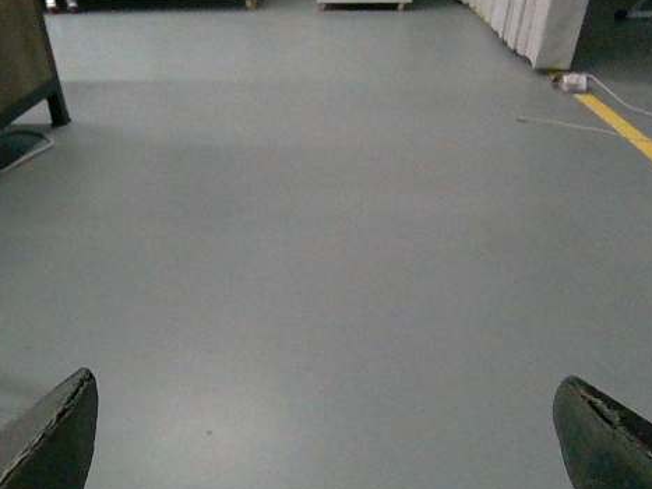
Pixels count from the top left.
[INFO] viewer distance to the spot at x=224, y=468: 66.6 centimeters
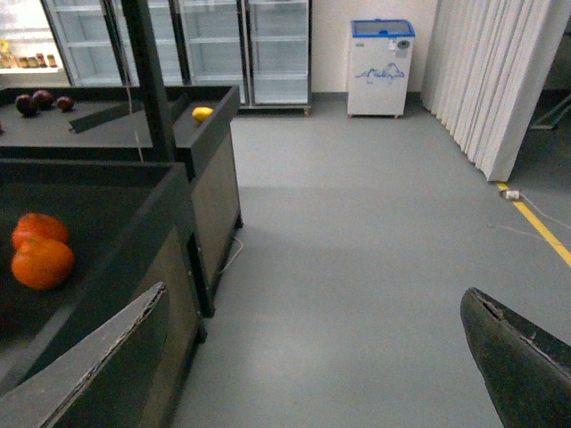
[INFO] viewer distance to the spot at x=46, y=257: 66.0 centimeters
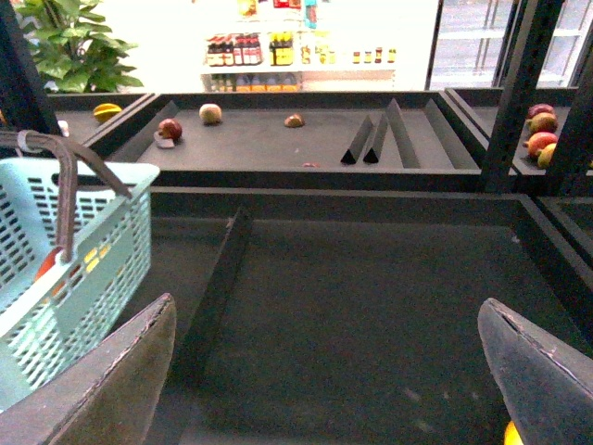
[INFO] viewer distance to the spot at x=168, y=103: 158.1 centimeters
